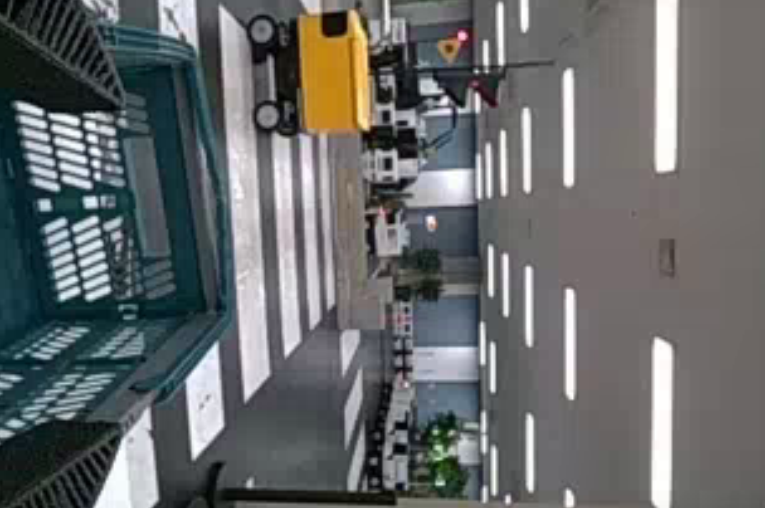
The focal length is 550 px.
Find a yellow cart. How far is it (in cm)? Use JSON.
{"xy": [313, 46], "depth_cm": 336.1}
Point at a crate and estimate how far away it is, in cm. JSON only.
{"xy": [54, 287], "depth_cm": 42.3}
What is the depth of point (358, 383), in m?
8.294
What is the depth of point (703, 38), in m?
3.131
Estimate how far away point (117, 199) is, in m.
0.400
